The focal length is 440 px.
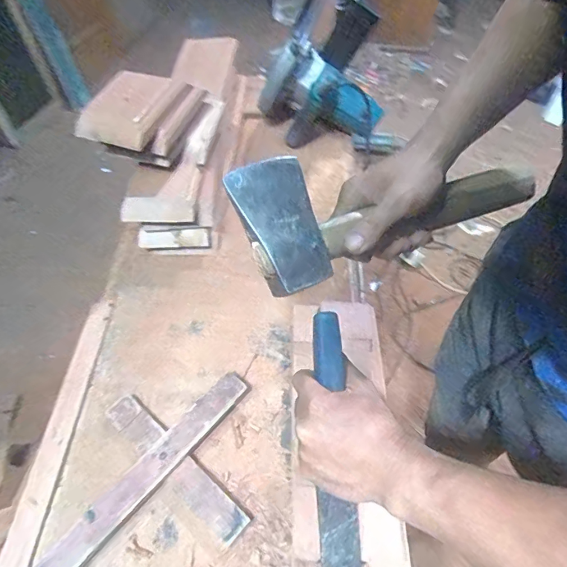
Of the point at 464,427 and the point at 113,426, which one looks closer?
the point at 113,426

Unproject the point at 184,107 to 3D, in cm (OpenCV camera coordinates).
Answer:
(-14.5, -25.9, 64.7)

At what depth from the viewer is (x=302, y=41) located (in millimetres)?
723

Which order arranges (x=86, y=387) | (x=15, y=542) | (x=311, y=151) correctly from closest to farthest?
(x=15, y=542)
(x=86, y=387)
(x=311, y=151)

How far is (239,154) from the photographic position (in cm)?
85.1

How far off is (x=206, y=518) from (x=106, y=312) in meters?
0.334

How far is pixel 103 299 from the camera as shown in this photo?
68.1 cm

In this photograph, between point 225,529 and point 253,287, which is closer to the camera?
point 225,529

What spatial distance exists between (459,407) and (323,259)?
391mm

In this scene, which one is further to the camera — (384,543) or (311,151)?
(311,151)

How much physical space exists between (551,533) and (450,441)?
43.8cm

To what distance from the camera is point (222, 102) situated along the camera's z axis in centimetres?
74.7

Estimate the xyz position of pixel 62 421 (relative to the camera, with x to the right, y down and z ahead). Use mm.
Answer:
(-280, 175, 555)

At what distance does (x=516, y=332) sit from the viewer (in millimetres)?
447

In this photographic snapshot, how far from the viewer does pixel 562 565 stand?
9.55 inches

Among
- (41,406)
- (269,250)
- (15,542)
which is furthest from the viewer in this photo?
(41,406)

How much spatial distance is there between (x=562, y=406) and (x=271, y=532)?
12.46 inches

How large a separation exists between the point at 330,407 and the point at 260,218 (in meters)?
0.166

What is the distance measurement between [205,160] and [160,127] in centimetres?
9.1

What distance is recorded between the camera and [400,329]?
137.9cm

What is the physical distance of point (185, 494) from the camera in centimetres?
48.7

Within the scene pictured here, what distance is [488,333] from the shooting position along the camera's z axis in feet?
1.642

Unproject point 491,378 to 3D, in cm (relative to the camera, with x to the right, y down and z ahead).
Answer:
(23.8, 10.8, 50.3)
